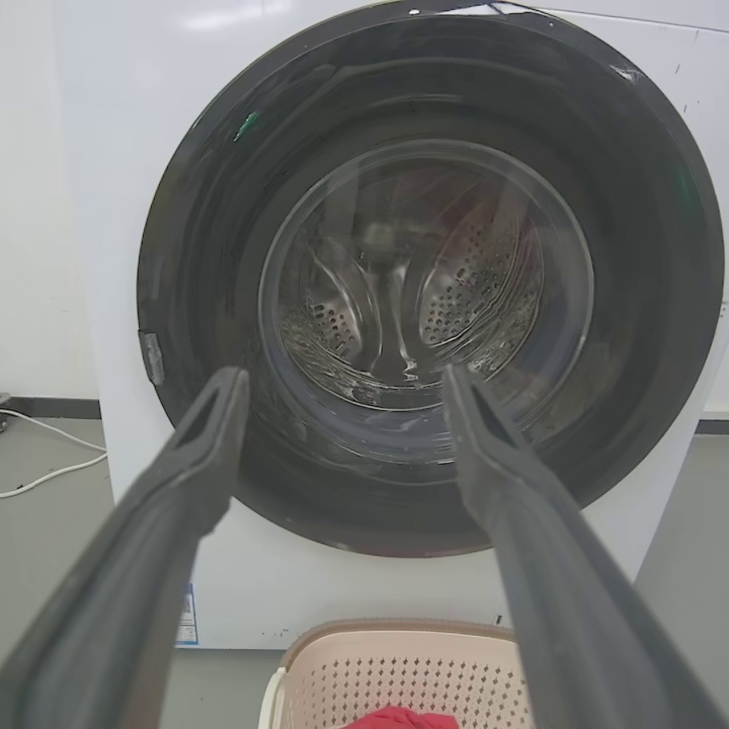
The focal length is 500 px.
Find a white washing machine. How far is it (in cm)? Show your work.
Position in the image: (401, 188)
Endpoints: (92, 324), (722, 324)
Span in pixels = 722 - 92 = 630 px
Physical span ≈ 55.4 cm
Depth = focal length × physical span / span in pixels = 500 × 55.4 / 630 = 44.0 cm
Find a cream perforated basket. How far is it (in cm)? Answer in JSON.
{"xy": [432, 666], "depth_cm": 55.4}
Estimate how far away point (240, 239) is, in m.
0.42
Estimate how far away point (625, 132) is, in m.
0.36
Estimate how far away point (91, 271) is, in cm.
43.1
